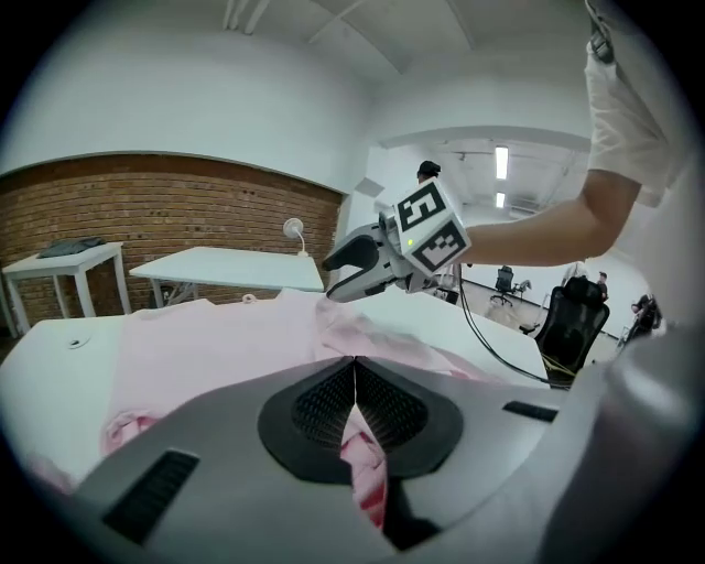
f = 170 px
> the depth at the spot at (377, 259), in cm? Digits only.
21.8
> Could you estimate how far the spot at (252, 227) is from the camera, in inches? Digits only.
54.7
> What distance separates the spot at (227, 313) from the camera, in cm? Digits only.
28.3
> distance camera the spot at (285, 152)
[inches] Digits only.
48.7
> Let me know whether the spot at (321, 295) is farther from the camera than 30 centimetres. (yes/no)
Yes.
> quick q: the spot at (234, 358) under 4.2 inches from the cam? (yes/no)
No.
